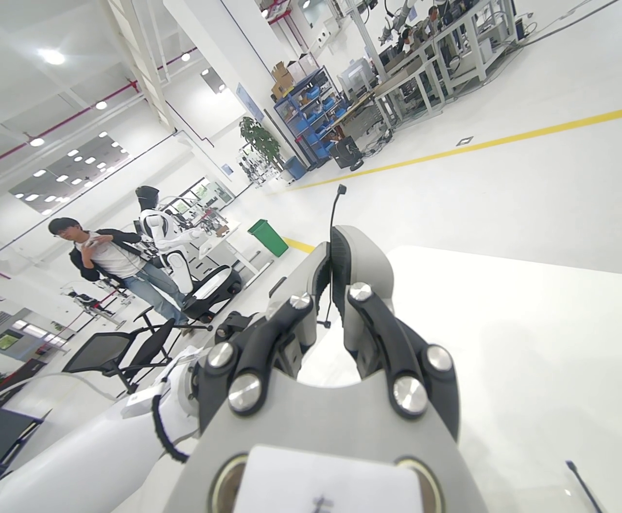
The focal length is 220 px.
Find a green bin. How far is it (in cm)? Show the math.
Location: (262, 230)
Edges: (254, 223), (283, 252)
Apparent size = √((283 − 254)² + (252 − 223)²) = 41 px
True size ≈ 49.2 cm
Depth = focal length × true size ÷ apparent size = 220 × 49.2 ÷ 41 = 264.0 cm
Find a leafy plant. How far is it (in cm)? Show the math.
Location: (251, 128)
Edges: (241, 120), (281, 160)
Apparent size = √((281 − 241)² + (160 − 120)²) = 57 px
True size ≈ 128.3 cm
Depth = focal length × true size ÷ apparent size = 220 × 128.3 ÷ 57 = 495.2 cm
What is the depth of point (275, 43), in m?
4.363
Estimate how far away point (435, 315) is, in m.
0.368
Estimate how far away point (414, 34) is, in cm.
312.3
